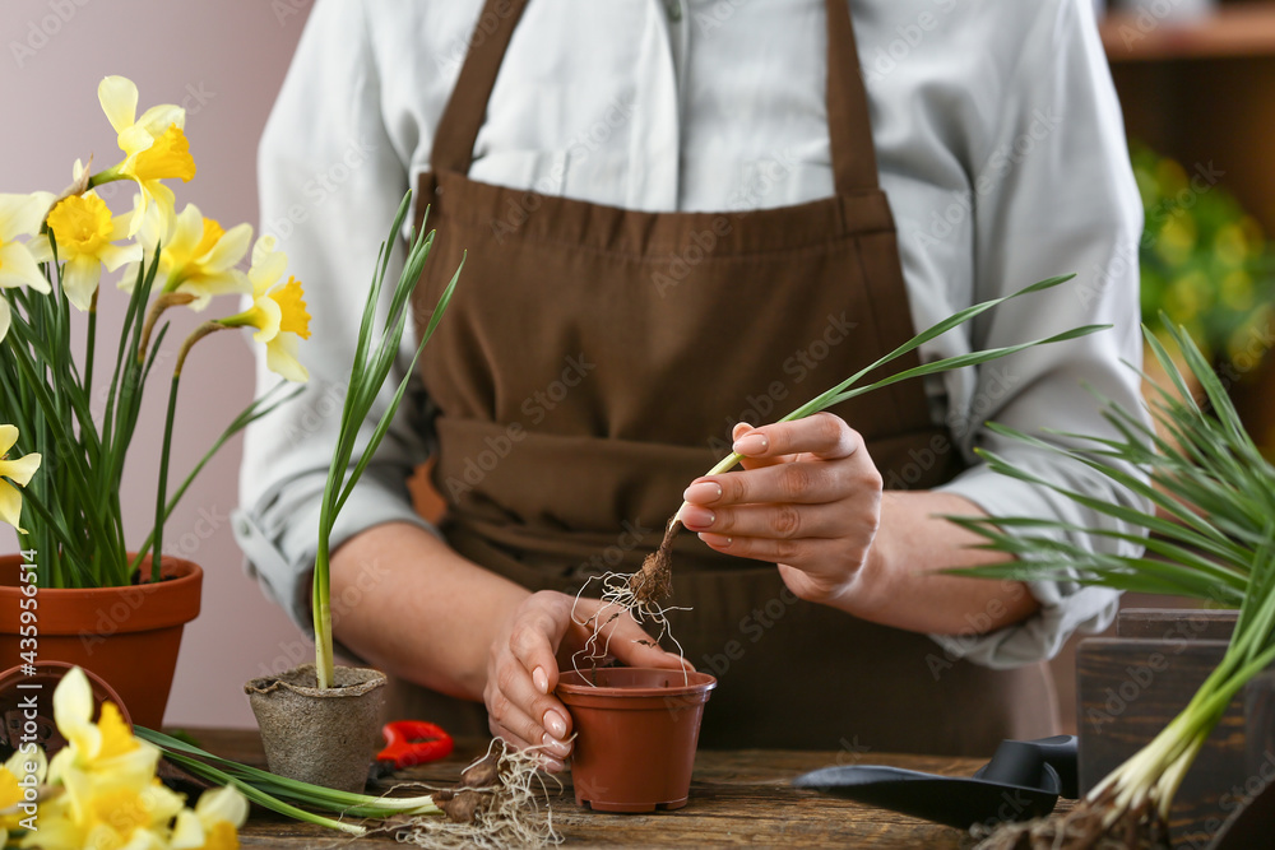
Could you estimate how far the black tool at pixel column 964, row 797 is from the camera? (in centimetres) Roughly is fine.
82 cm.
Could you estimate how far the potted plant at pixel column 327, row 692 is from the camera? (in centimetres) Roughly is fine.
91 cm.
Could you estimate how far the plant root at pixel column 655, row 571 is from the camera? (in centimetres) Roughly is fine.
93 cm.
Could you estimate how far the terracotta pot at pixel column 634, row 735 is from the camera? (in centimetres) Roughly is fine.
89 cm.
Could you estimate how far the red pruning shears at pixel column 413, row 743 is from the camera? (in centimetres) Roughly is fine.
103 cm.
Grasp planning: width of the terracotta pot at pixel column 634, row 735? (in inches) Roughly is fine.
3 in.
